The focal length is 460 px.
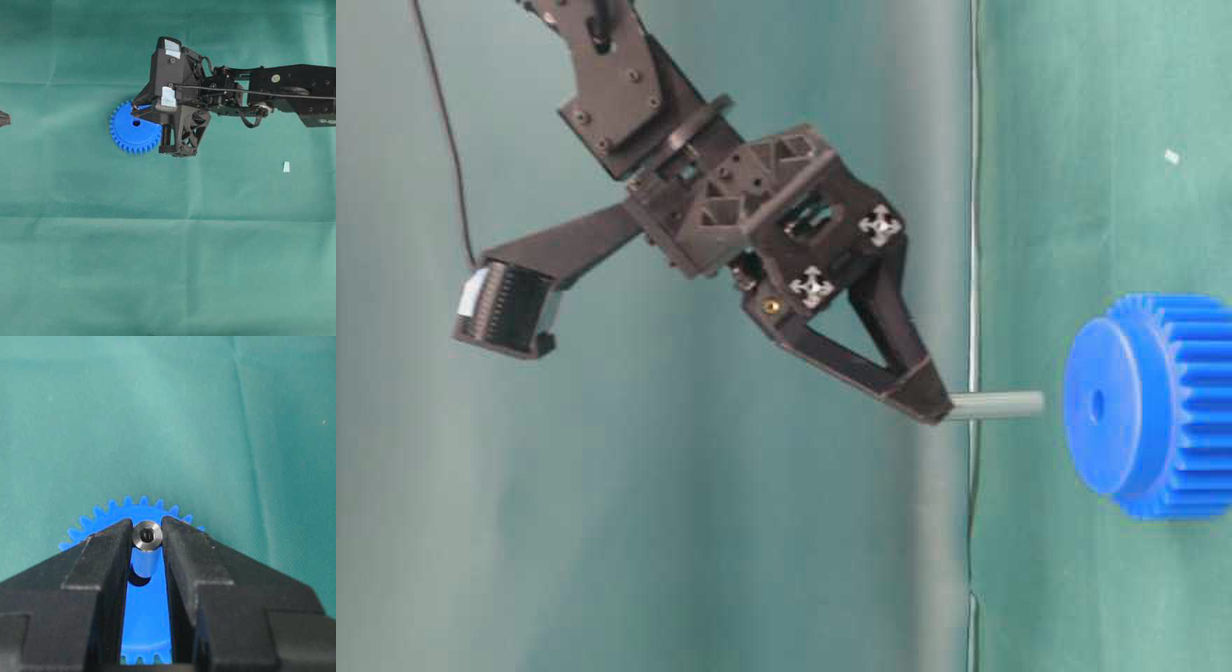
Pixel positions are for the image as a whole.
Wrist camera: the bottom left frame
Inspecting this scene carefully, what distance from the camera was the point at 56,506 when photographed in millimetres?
256

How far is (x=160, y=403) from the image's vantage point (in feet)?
0.917

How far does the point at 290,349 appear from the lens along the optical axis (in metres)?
0.302

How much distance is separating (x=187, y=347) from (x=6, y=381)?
11.5 cm

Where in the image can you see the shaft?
(148, 545)

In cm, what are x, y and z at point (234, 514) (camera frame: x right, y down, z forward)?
(3.9, 0.6, 26.6)

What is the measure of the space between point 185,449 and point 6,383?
4.55 inches

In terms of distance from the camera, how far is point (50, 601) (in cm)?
8.2

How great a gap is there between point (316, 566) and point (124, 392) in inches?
6.02

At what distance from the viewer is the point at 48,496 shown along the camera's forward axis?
0.257 m

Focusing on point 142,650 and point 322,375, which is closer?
point 142,650

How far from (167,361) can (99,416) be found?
0.057 metres

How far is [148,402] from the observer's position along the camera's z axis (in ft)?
0.915

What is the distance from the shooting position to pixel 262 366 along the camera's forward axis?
295mm

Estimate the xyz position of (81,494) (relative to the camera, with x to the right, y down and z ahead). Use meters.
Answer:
(-0.050, -0.005, 0.259)

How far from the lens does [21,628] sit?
75 mm
